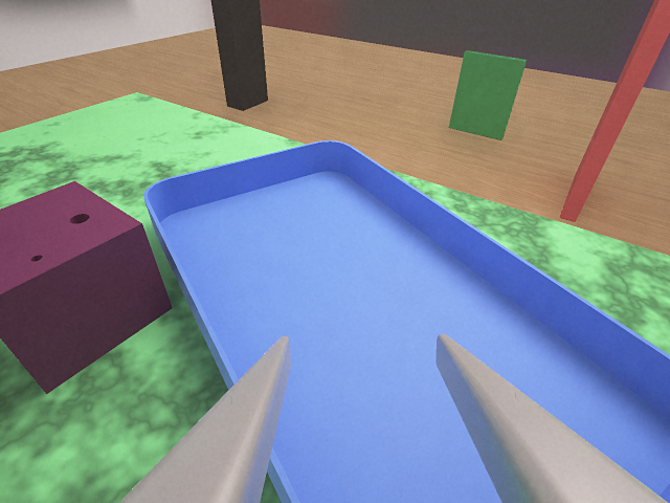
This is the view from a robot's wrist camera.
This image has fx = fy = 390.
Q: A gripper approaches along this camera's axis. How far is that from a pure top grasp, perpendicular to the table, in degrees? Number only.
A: 51
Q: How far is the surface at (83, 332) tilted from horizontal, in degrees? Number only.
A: 90
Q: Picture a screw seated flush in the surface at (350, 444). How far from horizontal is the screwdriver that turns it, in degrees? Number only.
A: 90
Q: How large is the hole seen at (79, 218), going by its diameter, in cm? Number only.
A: 1
